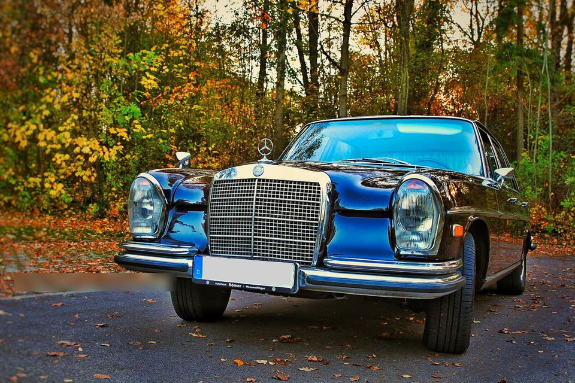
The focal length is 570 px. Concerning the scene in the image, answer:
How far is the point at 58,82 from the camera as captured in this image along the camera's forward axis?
119 cm

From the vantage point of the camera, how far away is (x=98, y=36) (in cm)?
134

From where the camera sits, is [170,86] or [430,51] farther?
[430,51]

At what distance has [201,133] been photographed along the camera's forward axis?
14.5 meters

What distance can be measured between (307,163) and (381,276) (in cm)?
118

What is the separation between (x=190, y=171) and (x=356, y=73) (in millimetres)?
20057

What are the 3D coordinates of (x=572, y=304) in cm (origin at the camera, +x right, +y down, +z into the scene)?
(309, 122, 614)

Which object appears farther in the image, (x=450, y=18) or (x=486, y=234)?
(x=450, y=18)

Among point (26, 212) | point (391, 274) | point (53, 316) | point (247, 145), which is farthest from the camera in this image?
point (247, 145)

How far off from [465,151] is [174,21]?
2.58 m

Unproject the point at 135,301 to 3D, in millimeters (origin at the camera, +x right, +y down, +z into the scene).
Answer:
(-1463, 1059, 5461)

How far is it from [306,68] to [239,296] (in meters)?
19.5

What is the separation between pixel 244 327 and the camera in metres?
4.45

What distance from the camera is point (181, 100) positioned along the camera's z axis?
11.3 metres

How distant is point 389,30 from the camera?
1978 cm

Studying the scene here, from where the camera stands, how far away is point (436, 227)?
10.7ft

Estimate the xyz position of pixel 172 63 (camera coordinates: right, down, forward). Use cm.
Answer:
(-169, -188, 829)

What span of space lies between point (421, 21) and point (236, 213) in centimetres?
1914

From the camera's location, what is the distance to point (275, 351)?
3760 millimetres

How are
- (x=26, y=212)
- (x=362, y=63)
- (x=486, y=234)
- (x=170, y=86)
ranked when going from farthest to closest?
1. (x=362, y=63)
2. (x=170, y=86)
3. (x=486, y=234)
4. (x=26, y=212)

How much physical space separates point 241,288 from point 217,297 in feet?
3.36

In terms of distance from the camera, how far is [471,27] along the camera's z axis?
11.1 meters

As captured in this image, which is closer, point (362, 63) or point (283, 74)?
point (283, 74)
